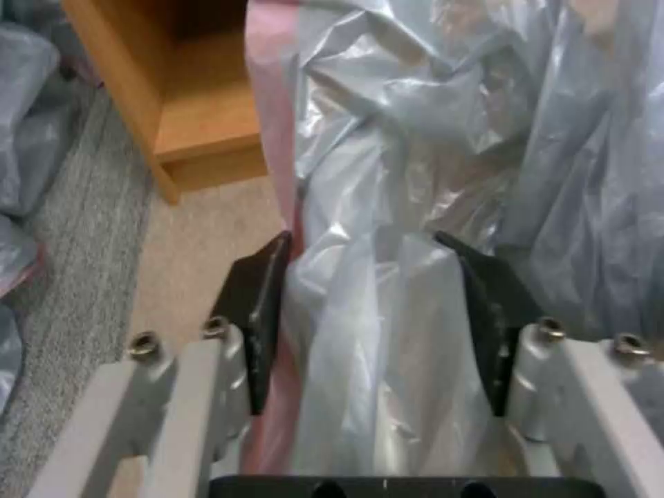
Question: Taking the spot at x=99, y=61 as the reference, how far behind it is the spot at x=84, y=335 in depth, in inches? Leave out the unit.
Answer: 2.1

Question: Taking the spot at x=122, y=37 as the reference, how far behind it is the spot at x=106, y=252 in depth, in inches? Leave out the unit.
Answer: 2.7

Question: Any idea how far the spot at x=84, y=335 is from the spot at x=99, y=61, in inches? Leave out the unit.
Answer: 9.1

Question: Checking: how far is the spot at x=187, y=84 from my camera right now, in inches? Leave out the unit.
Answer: 18.2

